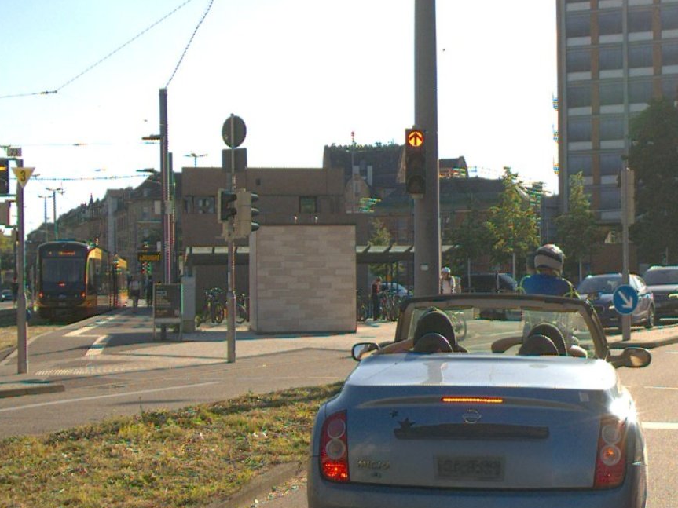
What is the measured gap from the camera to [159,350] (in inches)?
1079

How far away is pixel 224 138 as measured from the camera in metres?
25.2

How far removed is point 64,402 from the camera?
1669 centimetres

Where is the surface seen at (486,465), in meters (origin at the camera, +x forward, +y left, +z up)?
(5.81, -0.68, -0.93)

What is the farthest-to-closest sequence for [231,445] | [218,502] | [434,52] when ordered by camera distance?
[434,52] → [231,445] → [218,502]

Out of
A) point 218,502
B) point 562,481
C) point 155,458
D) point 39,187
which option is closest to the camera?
point 562,481

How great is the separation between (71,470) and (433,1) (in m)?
9.21

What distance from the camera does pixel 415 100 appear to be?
16.5m

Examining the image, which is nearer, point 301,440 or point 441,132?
point 301,440

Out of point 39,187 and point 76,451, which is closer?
point 76,451

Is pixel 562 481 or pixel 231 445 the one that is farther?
pixel 231 445

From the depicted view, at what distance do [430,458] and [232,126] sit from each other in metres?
19.6

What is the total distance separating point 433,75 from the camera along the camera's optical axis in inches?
649

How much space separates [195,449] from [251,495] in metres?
1.79

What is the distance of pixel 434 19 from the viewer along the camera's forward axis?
16533mm

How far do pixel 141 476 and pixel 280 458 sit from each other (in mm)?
1324

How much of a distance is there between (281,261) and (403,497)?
1145 inches

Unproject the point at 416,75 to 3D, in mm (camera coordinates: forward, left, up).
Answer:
(16477, -1014, 2208)

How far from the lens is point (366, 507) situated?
19.0 ft

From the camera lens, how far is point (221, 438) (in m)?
10.8

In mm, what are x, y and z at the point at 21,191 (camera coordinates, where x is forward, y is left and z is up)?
(22009, 5309, 1007)

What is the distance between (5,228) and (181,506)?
1187 cm

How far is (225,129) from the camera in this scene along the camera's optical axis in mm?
25158
